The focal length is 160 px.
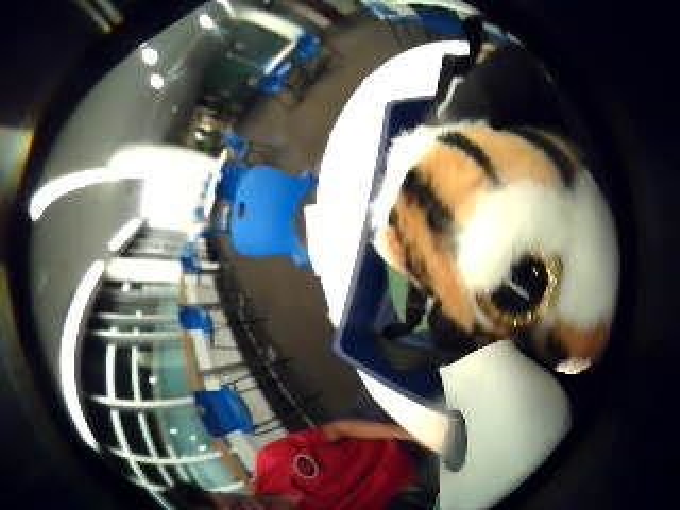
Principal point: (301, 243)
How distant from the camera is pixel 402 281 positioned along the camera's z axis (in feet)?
0.630
